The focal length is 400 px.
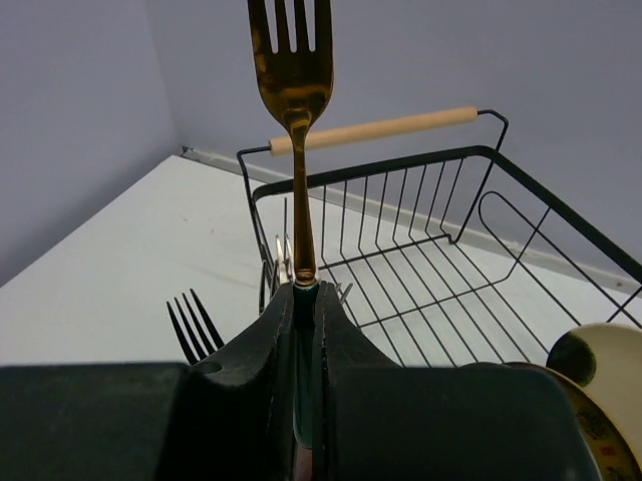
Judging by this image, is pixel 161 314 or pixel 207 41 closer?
pixel 161 314

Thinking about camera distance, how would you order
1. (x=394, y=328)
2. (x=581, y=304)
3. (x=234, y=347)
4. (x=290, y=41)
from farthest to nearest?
(x=581, y=304) → (x=394, y=328) → (x=290, y=41) → (x=234, y=347)

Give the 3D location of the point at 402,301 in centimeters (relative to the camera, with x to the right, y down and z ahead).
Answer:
(9.8, 7.1, 48.7)

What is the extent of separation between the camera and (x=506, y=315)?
1.566 feet

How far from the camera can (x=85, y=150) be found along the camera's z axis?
57.4 centimetres

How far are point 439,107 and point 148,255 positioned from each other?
1.408ft

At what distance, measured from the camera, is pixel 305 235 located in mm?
137

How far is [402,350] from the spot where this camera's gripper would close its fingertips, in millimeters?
322

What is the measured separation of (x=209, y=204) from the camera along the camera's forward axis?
0.617m

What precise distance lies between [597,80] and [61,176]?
2.215 feet

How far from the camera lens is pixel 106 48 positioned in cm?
55.1

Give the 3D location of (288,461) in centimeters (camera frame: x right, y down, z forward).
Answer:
(-0.7, 4.3, 7.8)

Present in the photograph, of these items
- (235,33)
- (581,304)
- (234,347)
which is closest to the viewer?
(234,347)

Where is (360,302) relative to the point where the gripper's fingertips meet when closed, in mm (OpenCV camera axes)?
(51, 53, 336)

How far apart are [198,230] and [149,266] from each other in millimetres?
85

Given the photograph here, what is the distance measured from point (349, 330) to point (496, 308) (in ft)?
1.449

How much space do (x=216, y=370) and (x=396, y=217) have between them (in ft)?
1.628

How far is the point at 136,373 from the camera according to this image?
34mm

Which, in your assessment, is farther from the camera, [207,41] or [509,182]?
[207,41]

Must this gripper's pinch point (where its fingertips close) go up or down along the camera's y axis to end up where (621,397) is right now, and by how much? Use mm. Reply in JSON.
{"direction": "down", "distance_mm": 118}

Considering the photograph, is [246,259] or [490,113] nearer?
[490,113]

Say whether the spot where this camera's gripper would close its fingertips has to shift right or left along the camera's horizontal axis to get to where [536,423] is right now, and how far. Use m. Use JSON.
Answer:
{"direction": "right", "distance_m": 0.022}

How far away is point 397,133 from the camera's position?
0.428m

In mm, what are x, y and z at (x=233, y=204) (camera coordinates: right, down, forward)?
(-140, -60, 620)

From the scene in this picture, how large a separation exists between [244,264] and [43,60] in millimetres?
351

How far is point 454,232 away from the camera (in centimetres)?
57.2

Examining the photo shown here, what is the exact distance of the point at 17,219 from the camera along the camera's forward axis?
0.515 metres
